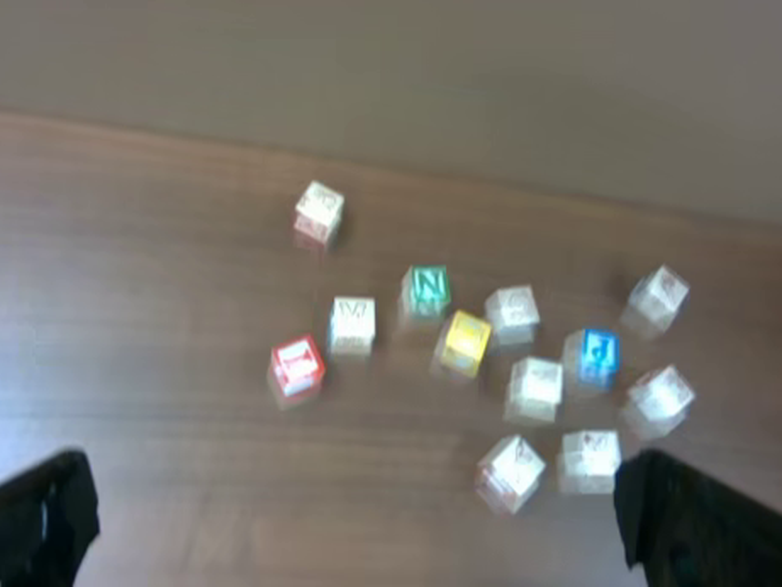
which way to nudge the arm for the yellow-faced cube at column 463, row 343, left or right -> right
How far forward of the tool tip is the yellow-faced cube at column 463, row 343, along the tool axis? -> 0.282 metres
